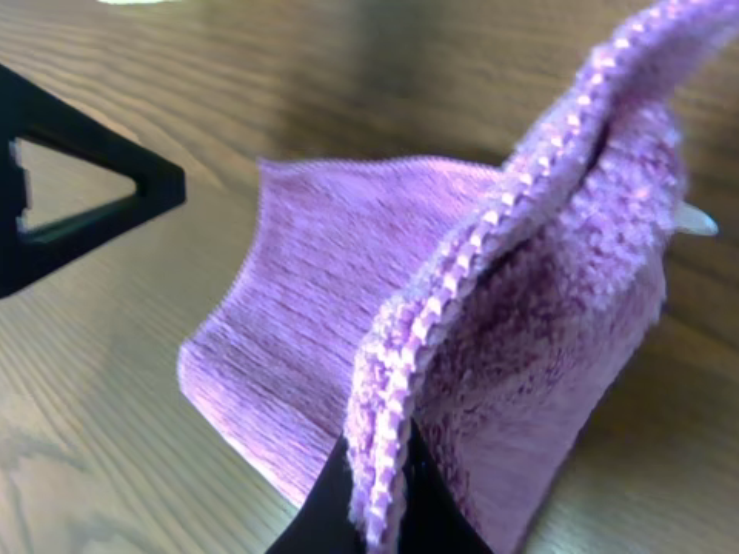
what is distance of the surface at [2, 428] to the camera
Give it in millimeters. A rough figure will do. Digits only. 338
what is distance of the surface at [310, 43] to the camera
Give it in millimeters. A rough figure will do. Digits only. 270
what is distance of the surface at [42, 57] to the camera
Give it in millimeters. A rough figure will do. Digits only. 413
